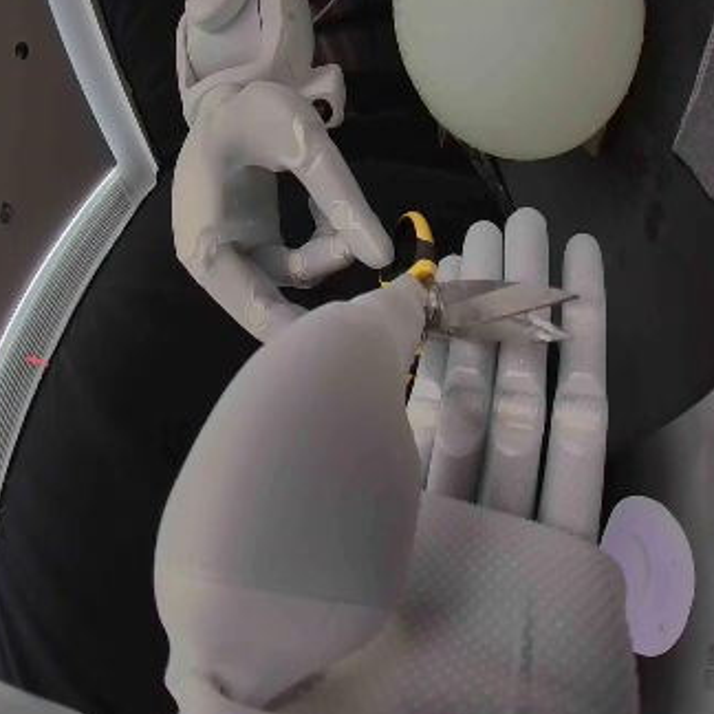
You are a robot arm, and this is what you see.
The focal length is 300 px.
the spot at (580, 51) depth (from camera) (centimeters)	9.2
the spot at (128, 150) depth (from camera) (centimeters)	105.4
the spot at (444, 201) depth (from camera) (centimeters)	82.9
the spot at (124, 386) depth (from camera) (centimeters)	70.8
the spot at (148, 254) depth (from camera) (centimeters)	96.8
